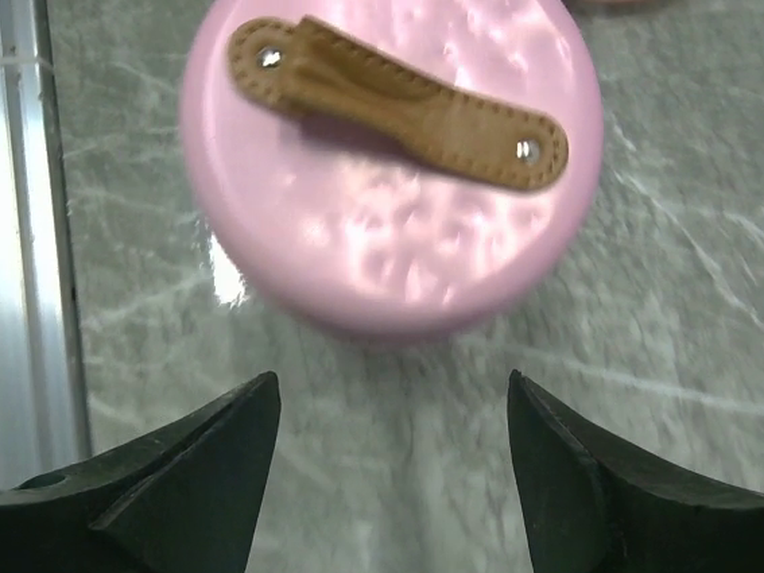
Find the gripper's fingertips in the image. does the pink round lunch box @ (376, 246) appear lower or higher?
Higher.
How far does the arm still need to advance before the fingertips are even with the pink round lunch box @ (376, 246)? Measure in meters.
0.011 m.
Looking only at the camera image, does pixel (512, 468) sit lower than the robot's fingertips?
Yep.
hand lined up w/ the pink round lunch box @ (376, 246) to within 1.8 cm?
Nope.
